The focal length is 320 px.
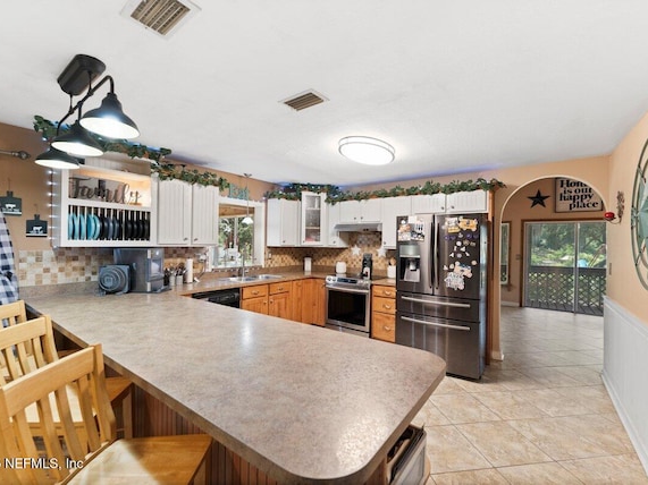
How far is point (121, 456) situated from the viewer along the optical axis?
111cm

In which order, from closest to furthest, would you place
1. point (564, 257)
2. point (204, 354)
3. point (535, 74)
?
point (204, 354) < point (535, 74) < point (564, 257)

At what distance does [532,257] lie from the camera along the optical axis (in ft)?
23.5

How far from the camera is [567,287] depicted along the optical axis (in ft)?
22.3

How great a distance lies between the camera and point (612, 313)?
3052 millimetres

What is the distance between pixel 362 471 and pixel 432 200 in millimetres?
3828

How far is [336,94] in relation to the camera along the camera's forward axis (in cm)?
210

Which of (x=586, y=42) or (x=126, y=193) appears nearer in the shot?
(x=586, y=42)

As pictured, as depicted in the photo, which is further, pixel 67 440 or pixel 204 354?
pixel 204 354

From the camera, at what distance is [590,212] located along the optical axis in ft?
20.7

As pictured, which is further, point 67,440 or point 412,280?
point 412,280

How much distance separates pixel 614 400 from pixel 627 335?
75cm

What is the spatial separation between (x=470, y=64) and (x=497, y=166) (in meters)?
2.45

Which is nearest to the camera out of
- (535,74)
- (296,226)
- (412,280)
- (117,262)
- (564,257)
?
(535,74)

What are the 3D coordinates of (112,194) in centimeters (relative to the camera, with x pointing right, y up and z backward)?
(-200, 46, -305)

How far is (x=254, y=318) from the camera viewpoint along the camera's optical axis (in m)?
2.05

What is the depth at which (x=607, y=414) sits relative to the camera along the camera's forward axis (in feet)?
8.90

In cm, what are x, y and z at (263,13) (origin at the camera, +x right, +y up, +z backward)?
(-26, 98, -138)

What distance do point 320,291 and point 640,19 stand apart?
3.98 metres

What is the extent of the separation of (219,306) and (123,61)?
5.34 feet

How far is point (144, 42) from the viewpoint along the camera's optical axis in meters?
1.58

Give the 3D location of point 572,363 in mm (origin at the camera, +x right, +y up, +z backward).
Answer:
(2970, -1444, -3898)

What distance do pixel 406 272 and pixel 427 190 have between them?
1113 mm
